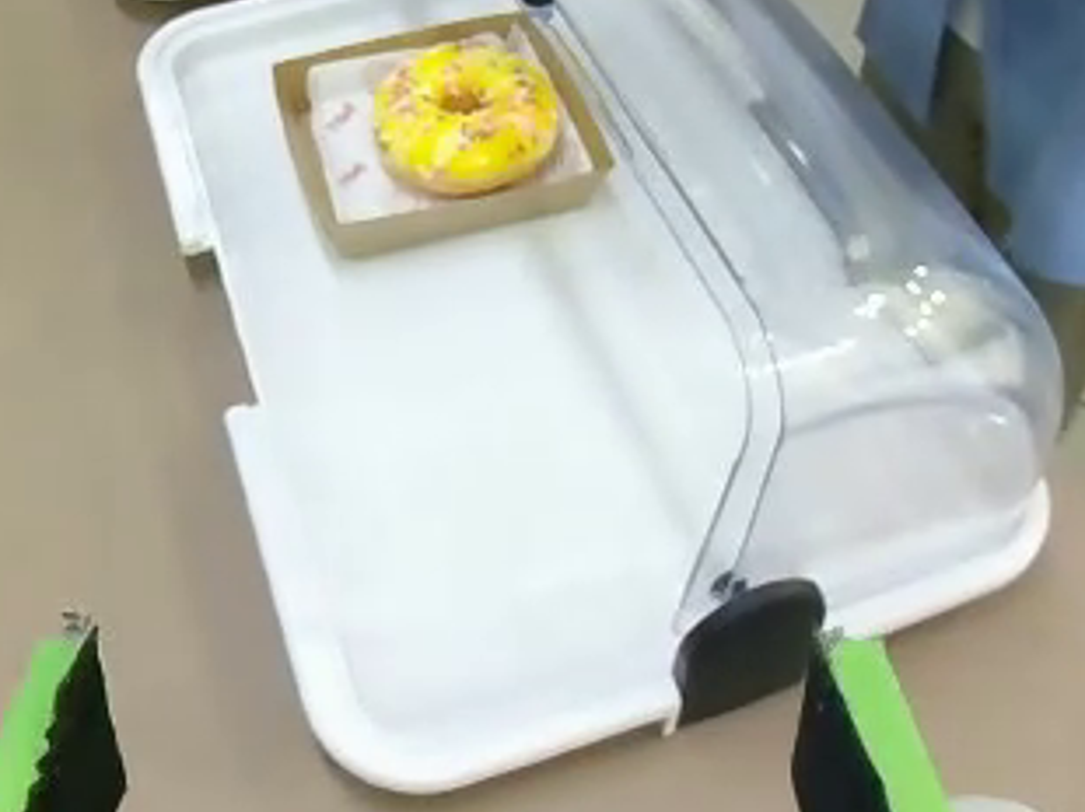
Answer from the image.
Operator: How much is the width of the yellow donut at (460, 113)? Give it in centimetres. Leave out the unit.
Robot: 9.2
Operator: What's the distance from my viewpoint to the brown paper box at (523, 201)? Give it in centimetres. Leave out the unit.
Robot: 60.6
